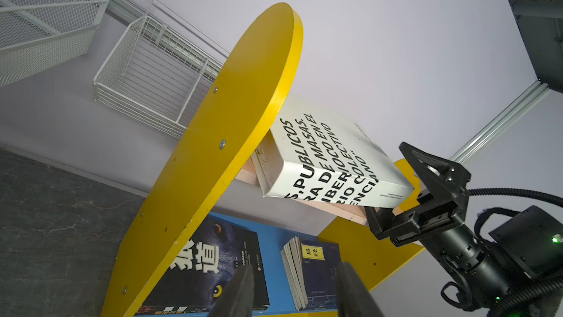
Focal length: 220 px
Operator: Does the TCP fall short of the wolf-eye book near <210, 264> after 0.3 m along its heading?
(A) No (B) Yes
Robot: A
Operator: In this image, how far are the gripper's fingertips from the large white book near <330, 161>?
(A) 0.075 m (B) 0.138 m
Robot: B
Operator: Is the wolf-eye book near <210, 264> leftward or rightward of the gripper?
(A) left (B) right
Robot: A
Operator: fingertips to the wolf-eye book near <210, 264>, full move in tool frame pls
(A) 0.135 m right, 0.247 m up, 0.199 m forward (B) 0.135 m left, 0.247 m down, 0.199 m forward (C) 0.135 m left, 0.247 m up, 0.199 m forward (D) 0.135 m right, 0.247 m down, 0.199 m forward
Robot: B
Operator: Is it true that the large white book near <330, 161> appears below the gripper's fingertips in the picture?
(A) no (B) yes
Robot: A
